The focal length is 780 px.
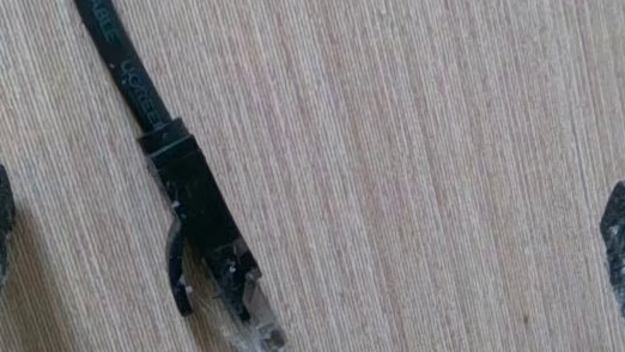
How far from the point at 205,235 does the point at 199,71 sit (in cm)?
2.8

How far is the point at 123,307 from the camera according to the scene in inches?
5.23

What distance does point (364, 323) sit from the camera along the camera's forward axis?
0.14m

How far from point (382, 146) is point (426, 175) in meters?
0.01

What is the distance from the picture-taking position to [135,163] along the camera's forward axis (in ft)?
0.43

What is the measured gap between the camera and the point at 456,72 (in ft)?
0.48

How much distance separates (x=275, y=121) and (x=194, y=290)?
0.03 metres

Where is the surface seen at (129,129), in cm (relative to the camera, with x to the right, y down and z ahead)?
(-3.1, -0.8, 13.0)

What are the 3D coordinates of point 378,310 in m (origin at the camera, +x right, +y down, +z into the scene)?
(0.012, 0.025, 0.145)

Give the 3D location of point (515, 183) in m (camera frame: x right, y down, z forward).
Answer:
(0.038, 0.002, 0.151)

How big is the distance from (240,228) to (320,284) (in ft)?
0.06

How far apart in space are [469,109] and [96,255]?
2.87 inches

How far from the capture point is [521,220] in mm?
152

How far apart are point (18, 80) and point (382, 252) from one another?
0.231 feet

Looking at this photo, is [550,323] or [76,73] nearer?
[76,73]

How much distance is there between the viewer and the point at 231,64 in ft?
0.45

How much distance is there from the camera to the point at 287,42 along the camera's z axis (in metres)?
0.14

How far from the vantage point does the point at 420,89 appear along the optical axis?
146 millimetres

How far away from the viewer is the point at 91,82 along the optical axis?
0.13 meters
